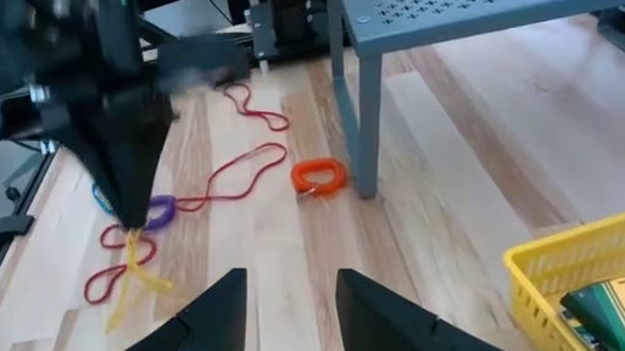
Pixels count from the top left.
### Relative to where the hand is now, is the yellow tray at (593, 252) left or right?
Right

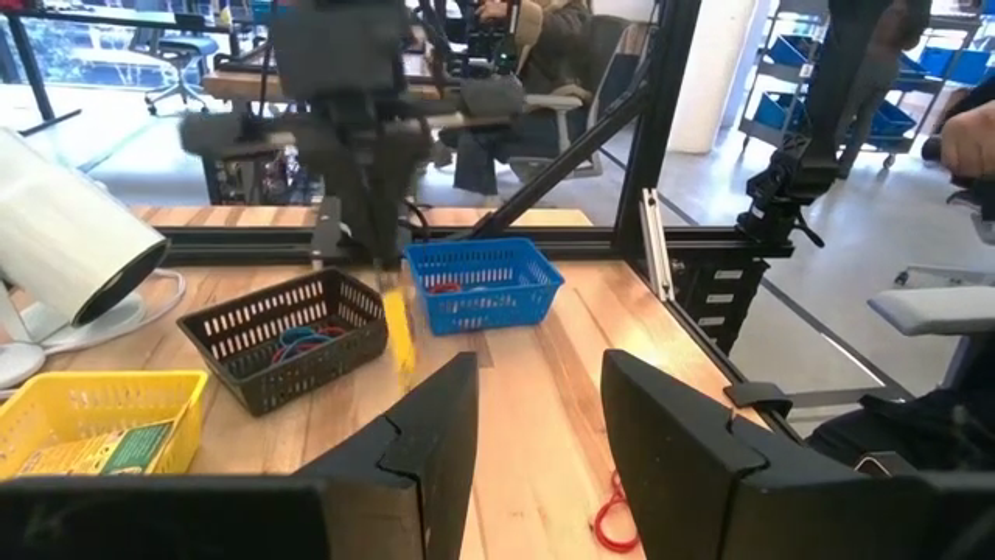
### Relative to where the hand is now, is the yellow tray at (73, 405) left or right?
Left

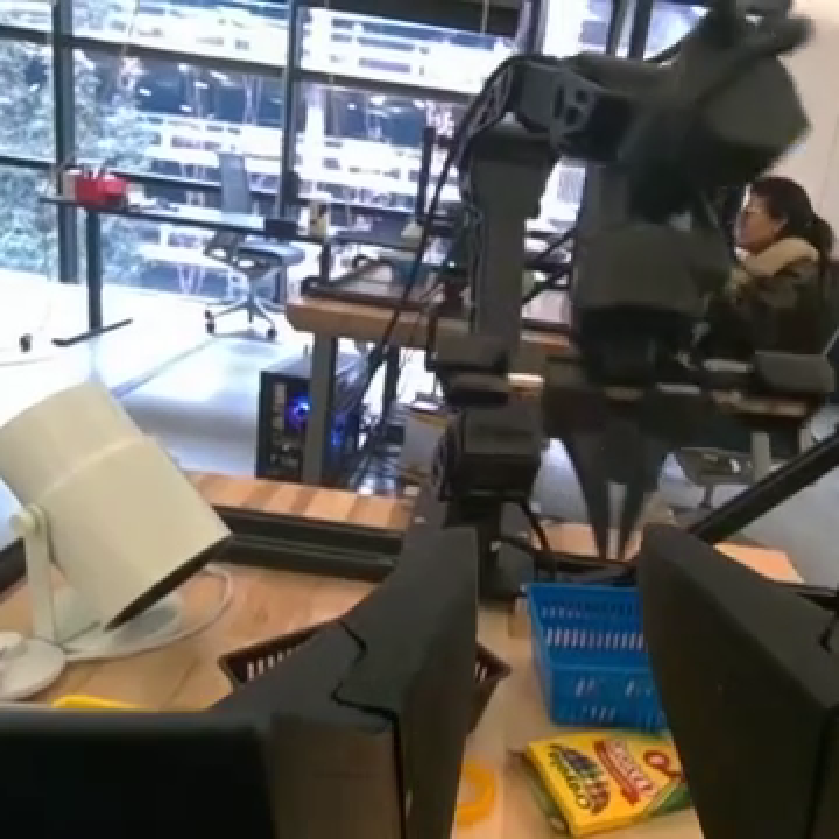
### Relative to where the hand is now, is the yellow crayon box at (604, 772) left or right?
Right

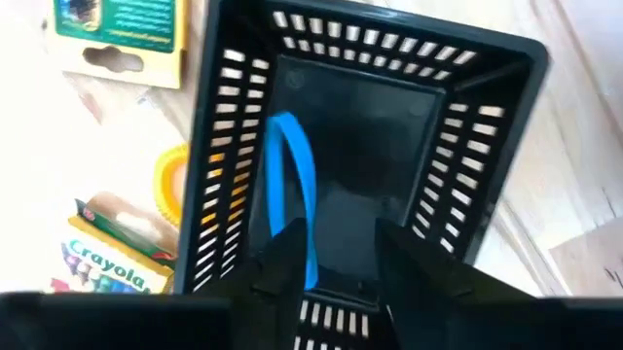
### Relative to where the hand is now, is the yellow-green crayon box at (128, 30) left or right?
Left

